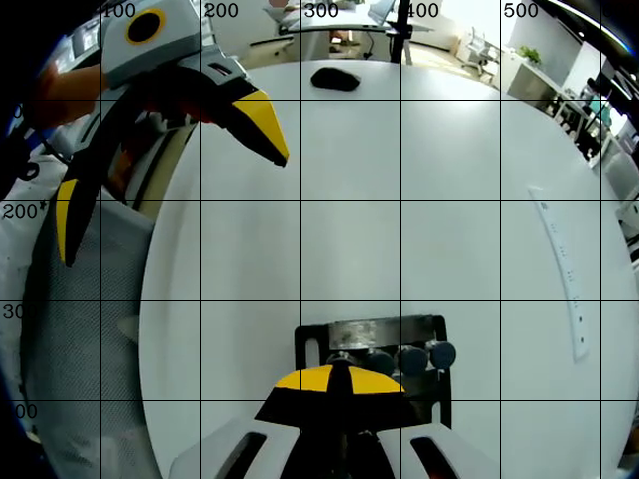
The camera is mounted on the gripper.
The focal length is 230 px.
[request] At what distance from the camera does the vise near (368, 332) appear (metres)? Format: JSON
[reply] {"answer_m": 0.146}
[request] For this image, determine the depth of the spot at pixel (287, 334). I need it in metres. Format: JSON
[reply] {"answer_m": 0.188}
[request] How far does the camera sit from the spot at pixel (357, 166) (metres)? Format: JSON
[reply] {"answer_m": 0.271}
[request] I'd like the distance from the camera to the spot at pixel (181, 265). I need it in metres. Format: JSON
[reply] {"answer_m": 0.224}
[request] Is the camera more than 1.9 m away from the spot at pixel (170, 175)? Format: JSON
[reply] {"answer": false}
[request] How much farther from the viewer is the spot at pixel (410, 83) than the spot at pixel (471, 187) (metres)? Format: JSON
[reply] {"answer_m": 0.138}
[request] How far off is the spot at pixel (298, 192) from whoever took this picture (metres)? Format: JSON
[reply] {"answer_m": 0.256}
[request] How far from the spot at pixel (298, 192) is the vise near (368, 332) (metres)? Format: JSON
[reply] {"answer_m": 0.171}
